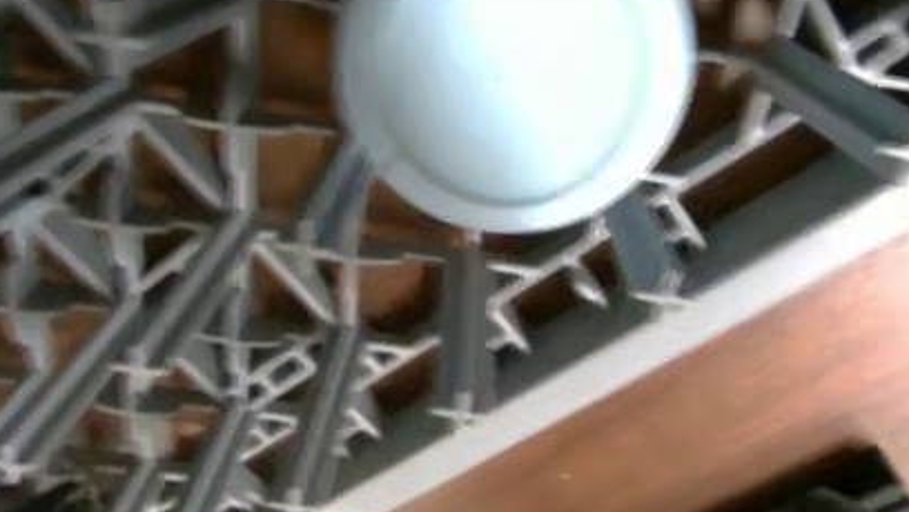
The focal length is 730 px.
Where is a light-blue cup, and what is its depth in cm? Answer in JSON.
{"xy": [515, 41], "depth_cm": 11.4}
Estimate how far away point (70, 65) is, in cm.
22.0
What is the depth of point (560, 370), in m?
0.24
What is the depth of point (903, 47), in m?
0.20
